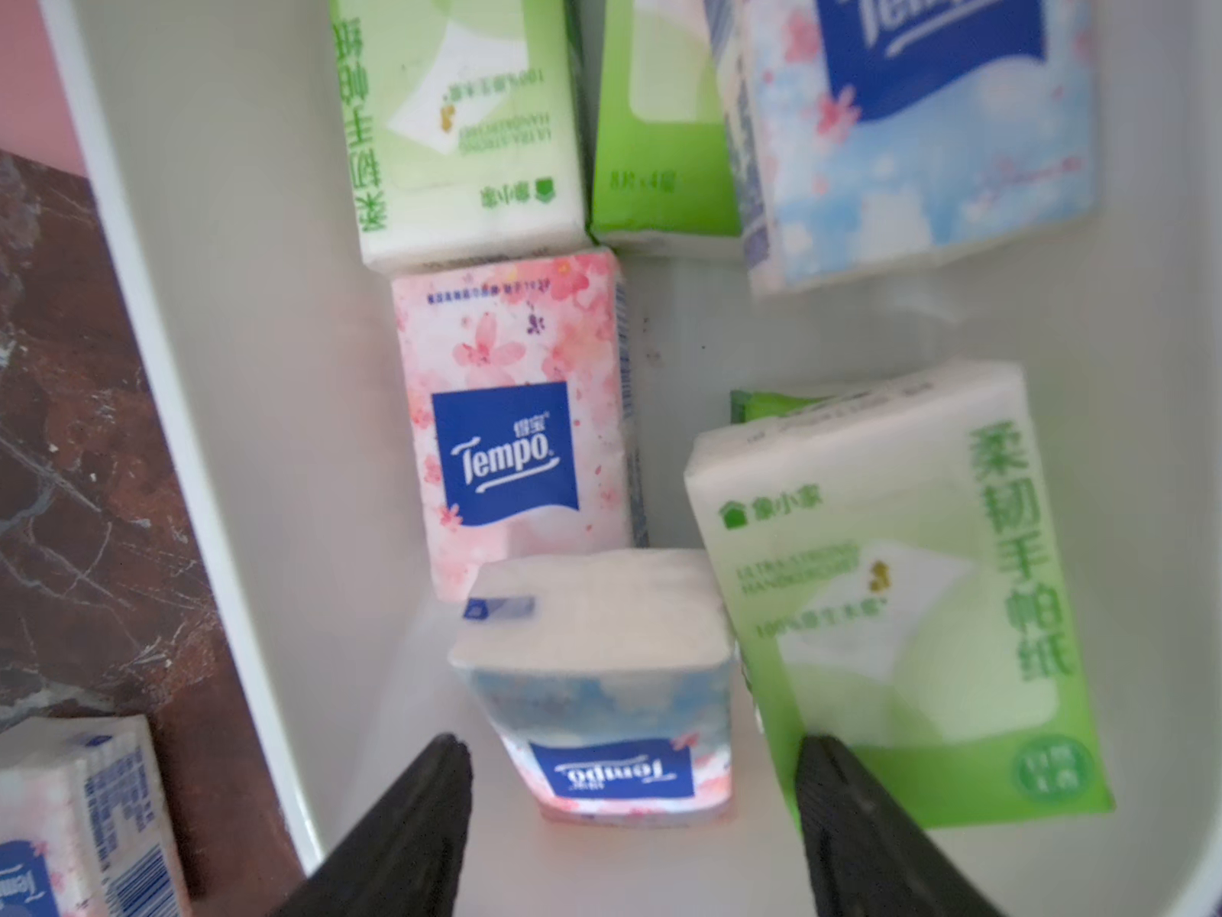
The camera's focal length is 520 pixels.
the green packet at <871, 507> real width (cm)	5.2
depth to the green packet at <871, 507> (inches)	3.2
